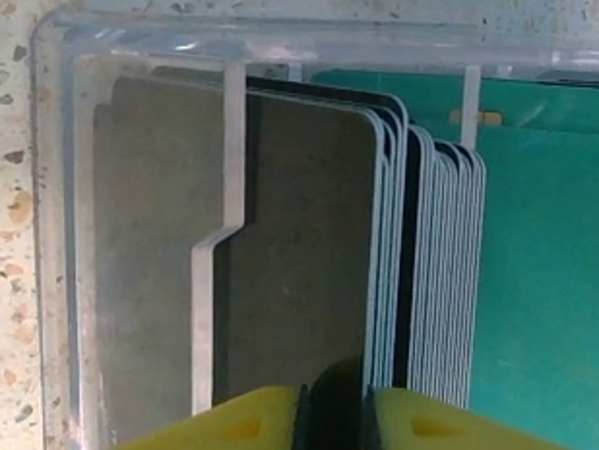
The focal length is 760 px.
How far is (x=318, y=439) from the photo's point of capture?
0.305ft

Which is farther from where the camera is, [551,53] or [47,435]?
[551,53]

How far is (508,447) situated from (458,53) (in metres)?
0.106

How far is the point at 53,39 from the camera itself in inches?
4.94

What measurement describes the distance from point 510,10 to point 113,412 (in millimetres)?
118

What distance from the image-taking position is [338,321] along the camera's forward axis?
3.45 inches

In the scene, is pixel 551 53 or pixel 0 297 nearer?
pixel 0 297

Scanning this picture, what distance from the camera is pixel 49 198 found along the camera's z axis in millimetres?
133

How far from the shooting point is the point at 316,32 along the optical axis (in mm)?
146

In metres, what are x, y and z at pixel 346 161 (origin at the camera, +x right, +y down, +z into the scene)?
(0.005, -0.007, 0.083)

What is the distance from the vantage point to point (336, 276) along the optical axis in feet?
0.282

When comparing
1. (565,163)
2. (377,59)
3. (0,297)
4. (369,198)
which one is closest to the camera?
(369,198)

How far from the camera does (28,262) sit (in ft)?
0.440

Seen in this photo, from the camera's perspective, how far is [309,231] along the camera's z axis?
0.088 meters

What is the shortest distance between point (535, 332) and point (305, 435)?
0.041 m

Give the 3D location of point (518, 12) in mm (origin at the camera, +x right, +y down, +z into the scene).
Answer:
(50, -48, 168)

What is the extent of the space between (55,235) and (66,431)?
0.038m

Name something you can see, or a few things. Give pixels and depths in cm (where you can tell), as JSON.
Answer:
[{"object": "clear box", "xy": [59, 253]}, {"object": "credit cards", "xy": [553, 253], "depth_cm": 10.3}]
